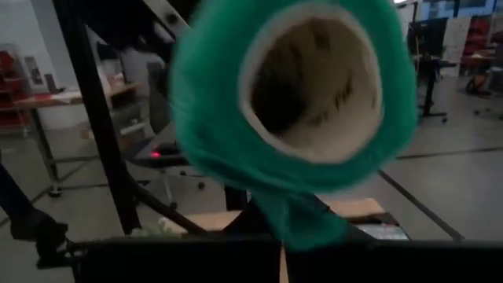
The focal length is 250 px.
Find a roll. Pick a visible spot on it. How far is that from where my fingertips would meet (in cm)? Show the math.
Where the fingertips would meet: at (278, 185), depth ≈ 10.9 cm
Roll: at (332, 120), depth ≈ 6.5 cm
Forward = object depth - fingertip depth = 6.5 - 10.9 = -4.4 cm
Right of the fingertips ≈ 1.0 cm
Down from the fingertips ≈ -2.4 cm
Distance = √(forward² + right² + down²) = √((-4.4)² + 1.0² + (-2.4)²) = 5.1 cm
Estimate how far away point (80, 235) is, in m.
2.033
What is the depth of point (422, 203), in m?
2.066
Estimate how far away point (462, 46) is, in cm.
475.3
